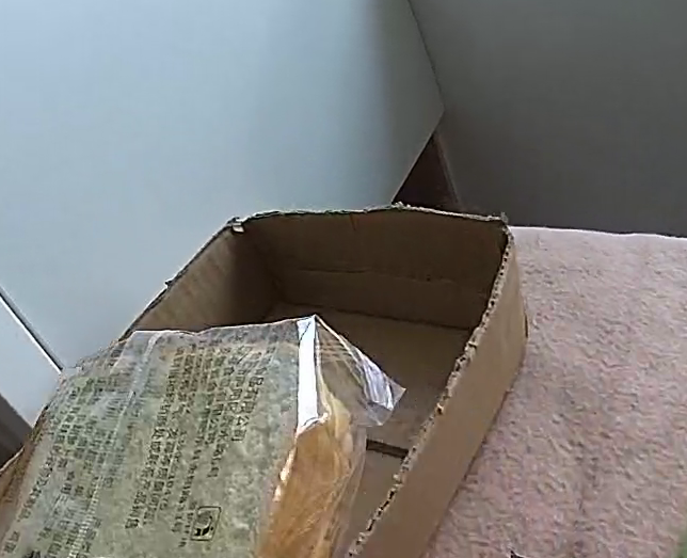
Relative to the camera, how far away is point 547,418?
0.900 feet

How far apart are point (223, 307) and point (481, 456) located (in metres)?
0.166

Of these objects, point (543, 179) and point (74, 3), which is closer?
point (74, 3)

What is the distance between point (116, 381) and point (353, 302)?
0.222 m

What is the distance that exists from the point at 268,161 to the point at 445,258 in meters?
0.253

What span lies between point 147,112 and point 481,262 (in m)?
0.242

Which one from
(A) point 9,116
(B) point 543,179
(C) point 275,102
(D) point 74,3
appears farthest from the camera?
(B) point 543,179

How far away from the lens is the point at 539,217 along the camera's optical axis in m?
0.889

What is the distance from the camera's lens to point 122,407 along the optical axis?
0.139 meters

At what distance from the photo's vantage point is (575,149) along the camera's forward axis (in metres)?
0.796

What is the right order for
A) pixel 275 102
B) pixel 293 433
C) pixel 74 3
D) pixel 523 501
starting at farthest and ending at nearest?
pixel 275 102, pixel 74 3, pixel 523 501, pixel 293 433

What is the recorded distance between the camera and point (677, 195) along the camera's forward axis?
2.502ft

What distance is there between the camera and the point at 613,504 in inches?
9.11

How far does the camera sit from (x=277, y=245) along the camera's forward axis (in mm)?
368

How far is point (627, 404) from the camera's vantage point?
0.264 m

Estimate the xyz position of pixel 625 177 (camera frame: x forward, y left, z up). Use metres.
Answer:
(0.785, -0.363, 0.142)

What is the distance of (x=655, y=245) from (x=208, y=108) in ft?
1.028

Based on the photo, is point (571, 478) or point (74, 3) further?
point (74, 3)

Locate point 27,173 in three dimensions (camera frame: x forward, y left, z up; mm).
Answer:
(333, 171, 65)

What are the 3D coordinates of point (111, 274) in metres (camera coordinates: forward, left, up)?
(0.387, 0.141, 0.005)

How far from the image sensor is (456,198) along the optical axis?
93.2 cm

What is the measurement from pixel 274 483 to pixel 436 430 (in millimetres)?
109
